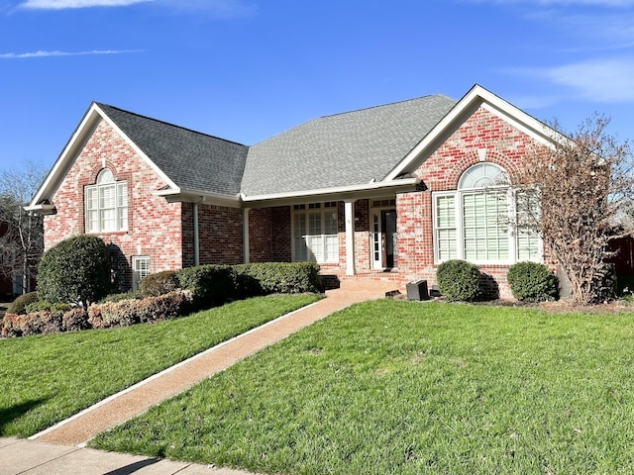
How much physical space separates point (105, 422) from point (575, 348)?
21.2ft

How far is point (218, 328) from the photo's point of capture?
10.8 meters

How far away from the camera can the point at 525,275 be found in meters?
12.0

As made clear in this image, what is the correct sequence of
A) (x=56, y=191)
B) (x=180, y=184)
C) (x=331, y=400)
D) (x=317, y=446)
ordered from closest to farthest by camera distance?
(x=317, y=446) → (x=331, y=400) → (x=180, y=184) → (x=56, y=191)

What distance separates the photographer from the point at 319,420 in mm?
5582

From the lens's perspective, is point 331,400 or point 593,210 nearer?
point 331,400

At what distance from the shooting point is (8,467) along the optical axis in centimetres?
525

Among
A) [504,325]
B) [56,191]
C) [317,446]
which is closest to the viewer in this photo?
[317,446]

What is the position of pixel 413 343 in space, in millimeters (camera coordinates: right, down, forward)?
(1523, 1679, 8086)

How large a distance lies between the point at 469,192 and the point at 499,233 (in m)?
1.32

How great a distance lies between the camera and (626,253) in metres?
21.5

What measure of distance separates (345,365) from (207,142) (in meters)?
15.7

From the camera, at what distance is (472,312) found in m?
10.8

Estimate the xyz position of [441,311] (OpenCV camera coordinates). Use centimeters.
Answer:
(265, 157, 1094)

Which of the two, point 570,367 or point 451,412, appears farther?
point 570,367

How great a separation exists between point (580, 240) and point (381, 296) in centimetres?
497

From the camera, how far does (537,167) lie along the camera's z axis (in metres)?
11.5

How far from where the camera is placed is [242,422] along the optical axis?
227 inches

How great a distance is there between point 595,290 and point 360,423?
824cm

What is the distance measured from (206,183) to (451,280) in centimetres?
900

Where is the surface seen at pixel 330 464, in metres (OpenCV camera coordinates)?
(0.12, 2.05, 4.63)

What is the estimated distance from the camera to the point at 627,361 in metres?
6.65

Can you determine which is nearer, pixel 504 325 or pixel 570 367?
pixel 570 367
